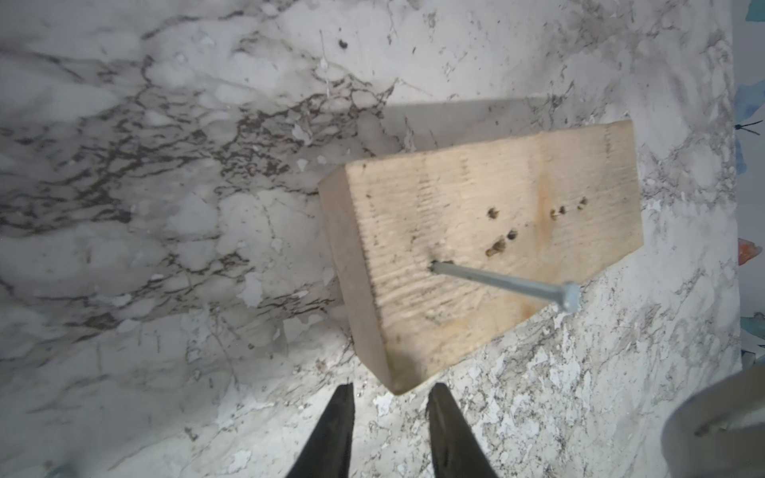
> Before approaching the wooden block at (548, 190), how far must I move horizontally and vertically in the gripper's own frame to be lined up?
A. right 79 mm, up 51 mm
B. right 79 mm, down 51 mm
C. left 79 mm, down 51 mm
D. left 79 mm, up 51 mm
A
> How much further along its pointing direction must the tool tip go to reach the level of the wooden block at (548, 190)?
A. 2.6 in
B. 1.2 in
A
